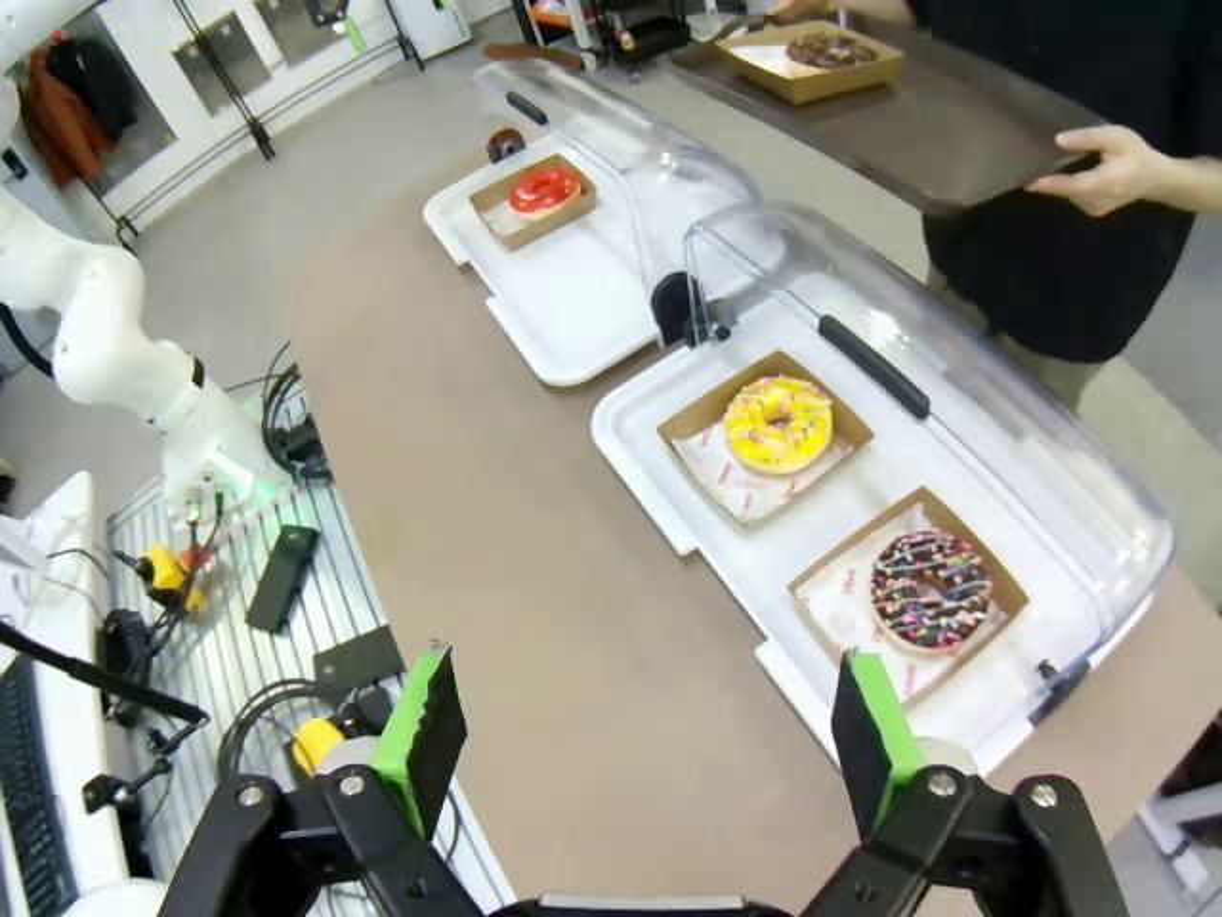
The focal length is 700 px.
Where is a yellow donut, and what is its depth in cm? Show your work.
Position in the image: (778, 421)
Endpoints: (724, 426), (831, 426)
Span in the image = 831 - 724 = 107 px
Real span ≈ 9.3 cm
Depth = focal length · real span / span in the image = 700 · 9.3 / 107 = 60.8 cm
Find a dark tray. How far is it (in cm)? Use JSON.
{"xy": [961, 132], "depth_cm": 46.5}
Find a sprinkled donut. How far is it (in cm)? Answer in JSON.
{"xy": [930, 587], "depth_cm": 46.9}
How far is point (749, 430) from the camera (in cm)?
58.8
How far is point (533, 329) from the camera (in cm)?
75.1
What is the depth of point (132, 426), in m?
2.290
